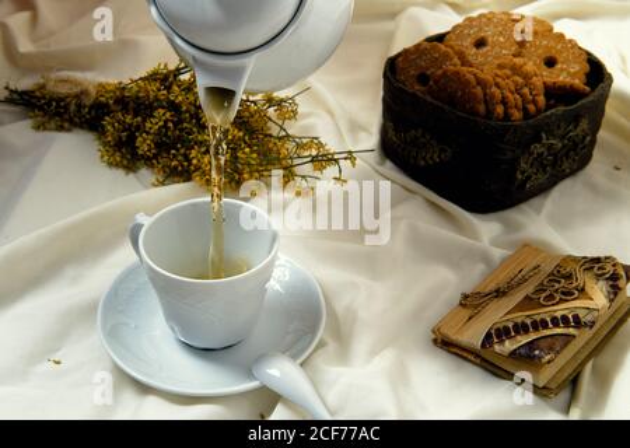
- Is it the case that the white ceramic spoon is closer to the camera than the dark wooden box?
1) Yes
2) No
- 1
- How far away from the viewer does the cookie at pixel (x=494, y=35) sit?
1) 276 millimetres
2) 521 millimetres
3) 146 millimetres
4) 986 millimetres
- 4
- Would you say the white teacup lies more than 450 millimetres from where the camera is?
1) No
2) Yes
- 2
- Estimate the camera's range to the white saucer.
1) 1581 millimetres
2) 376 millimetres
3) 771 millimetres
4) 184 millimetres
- 3
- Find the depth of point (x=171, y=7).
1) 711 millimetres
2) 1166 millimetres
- 1
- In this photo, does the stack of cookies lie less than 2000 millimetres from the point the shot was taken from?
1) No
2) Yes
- 2
